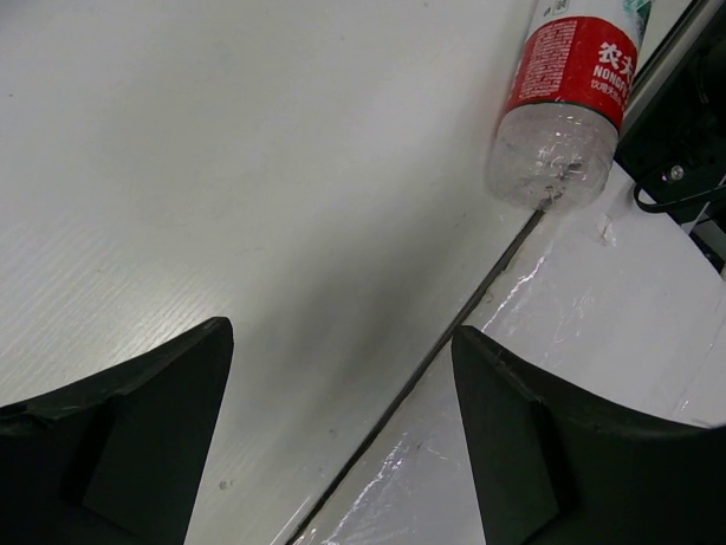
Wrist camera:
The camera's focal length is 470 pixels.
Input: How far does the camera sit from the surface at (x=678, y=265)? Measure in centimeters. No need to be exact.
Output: 31 centimetres
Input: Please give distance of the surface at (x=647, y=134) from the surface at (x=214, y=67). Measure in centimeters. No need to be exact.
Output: 27 centimetres
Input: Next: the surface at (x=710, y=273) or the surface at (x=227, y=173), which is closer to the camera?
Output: the surface at (x=227, y=173)
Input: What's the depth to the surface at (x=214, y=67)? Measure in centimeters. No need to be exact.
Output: 26 centimetres
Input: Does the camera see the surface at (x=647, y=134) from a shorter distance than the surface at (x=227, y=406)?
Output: no
